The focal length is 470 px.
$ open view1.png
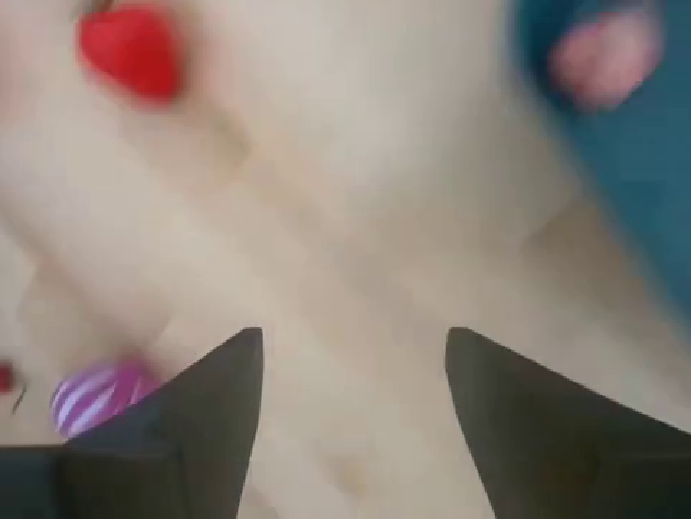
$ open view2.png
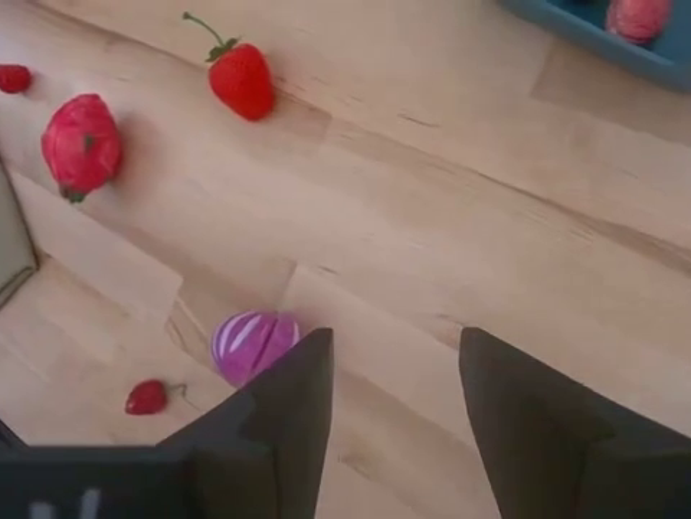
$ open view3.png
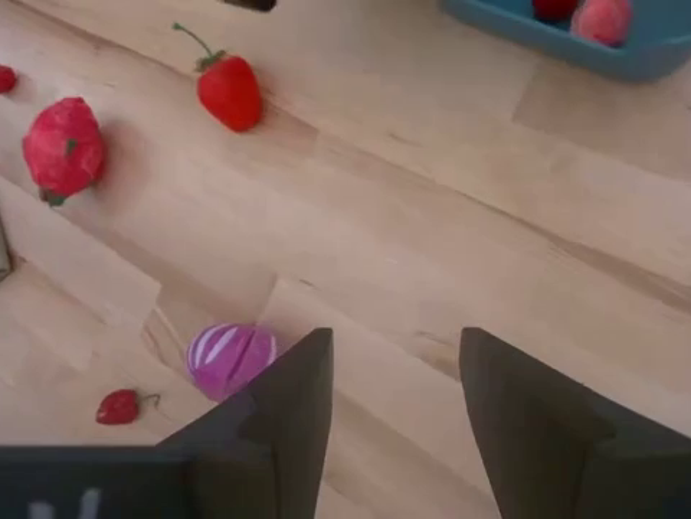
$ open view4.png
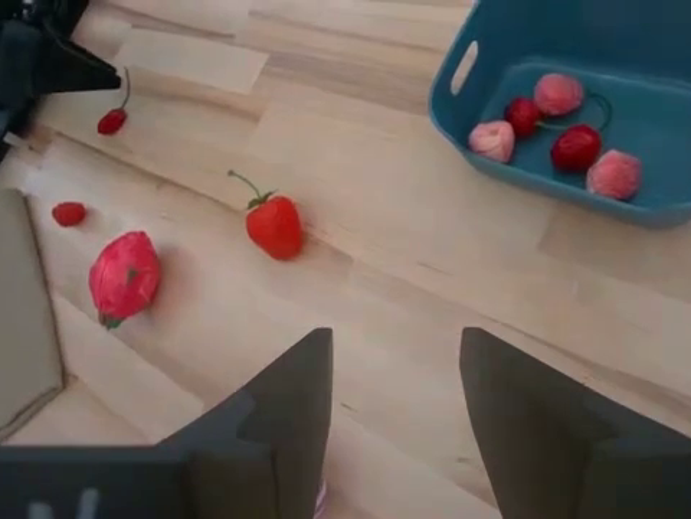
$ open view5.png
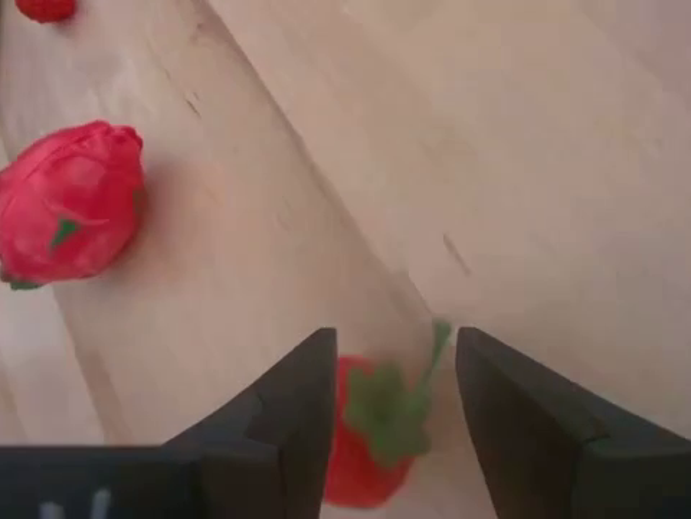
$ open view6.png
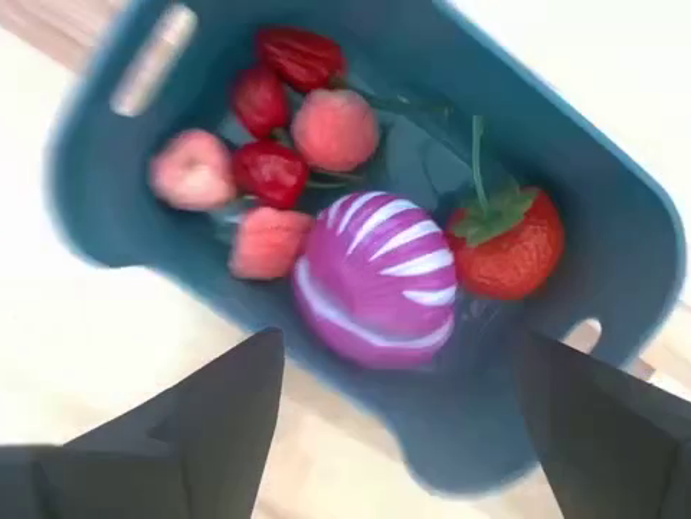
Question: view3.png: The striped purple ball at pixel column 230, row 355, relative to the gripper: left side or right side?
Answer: left

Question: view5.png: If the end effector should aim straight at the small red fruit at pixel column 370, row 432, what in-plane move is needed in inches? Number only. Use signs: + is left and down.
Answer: (0.3, 1.5)

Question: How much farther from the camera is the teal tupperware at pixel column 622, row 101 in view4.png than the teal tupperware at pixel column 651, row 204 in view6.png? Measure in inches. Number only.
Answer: 6.0

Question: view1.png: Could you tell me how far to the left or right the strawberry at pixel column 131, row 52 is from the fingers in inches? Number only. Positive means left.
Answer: 3.2

